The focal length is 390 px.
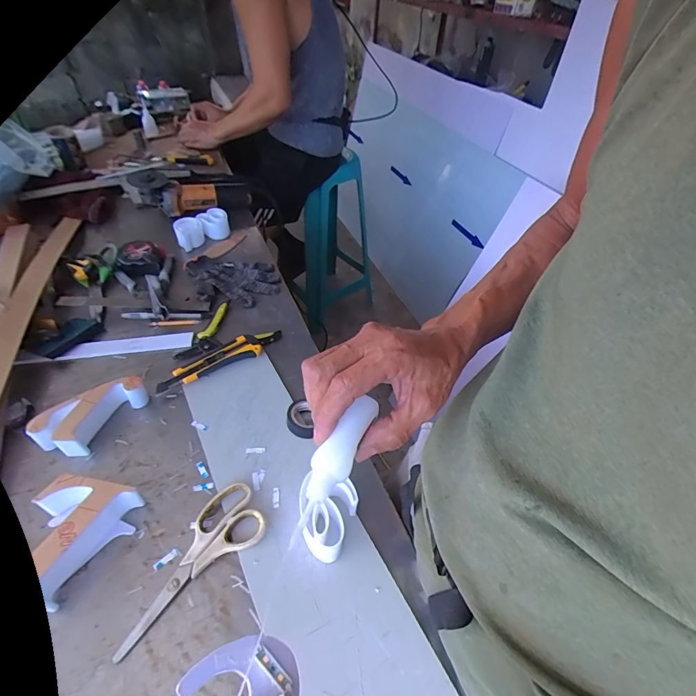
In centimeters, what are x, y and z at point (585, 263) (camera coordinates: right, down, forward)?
(14.1, -5.0, 23.1)

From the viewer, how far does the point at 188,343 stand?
2.143 ft

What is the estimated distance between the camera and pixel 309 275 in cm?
173.8

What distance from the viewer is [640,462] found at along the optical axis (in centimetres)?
20.3

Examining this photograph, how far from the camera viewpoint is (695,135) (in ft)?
0.544

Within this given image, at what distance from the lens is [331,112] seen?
4.011ft

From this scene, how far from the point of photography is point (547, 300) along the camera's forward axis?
0.284 metres

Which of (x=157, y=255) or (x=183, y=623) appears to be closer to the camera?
(x=183, y=623)

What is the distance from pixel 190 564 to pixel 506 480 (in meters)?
0.356

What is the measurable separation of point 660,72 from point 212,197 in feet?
3.075

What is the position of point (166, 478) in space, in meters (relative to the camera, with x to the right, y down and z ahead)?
(-0.232, 0.167, 0.496)

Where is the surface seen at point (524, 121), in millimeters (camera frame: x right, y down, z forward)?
(574, -738, 1262)

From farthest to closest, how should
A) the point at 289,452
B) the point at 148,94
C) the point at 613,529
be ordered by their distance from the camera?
the point at 148,94 > the point at 289,452 > the point at 613,529

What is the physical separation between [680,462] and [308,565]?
0.371 metres

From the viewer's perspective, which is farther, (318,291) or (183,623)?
(318,291)

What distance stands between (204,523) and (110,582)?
10.4cm

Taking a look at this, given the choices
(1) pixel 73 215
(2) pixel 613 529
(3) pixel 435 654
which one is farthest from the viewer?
(1) pixel 73 215

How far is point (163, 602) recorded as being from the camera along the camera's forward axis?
0.398m

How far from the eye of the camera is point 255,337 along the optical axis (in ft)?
2.172

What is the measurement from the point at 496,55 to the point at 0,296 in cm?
193.2

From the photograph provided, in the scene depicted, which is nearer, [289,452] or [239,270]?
[289,452]

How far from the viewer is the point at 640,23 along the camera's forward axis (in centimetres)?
20.8

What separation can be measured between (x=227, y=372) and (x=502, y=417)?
1.482ft
